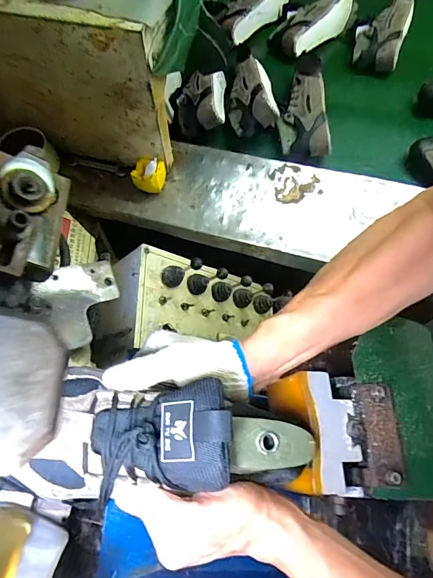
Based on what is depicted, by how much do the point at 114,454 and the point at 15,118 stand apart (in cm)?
82.3

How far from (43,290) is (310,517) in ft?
1.027

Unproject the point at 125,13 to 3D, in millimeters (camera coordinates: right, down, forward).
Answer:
(-150, -449, 622)

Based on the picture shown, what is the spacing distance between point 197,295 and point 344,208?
377 millimetres

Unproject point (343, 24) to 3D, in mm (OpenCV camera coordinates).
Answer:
(347, -728, 1084)

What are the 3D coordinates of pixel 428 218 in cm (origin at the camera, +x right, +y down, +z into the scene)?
(18.9, -6.3, 36.4)

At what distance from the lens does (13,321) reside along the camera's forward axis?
0.121 metres

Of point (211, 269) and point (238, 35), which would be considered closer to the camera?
point (211, 269)

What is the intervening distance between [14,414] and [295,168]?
2.860 feet

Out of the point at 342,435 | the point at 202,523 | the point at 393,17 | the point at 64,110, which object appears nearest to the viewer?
the point at 202,523

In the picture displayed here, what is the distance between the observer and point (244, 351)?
0.371 m

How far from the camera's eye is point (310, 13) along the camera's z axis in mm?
1036

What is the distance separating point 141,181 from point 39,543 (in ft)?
2.276

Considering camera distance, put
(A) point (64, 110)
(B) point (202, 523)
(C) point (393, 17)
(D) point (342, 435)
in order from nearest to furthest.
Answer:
(B) point (202, 523), (D) point (342, 435), (A) point (64, 110), (C) point (393, 17)

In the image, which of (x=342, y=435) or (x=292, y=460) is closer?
(x=292, y=460)

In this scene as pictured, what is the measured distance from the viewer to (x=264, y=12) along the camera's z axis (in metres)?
1.129

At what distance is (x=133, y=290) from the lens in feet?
2.268

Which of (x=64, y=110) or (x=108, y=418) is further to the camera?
(x=64, y=110)

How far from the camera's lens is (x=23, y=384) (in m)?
0.117

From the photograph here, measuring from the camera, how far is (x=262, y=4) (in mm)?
1096

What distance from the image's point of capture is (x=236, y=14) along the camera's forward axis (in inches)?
41.36

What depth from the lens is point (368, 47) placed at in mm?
1031

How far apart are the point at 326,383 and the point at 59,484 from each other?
24.3cm
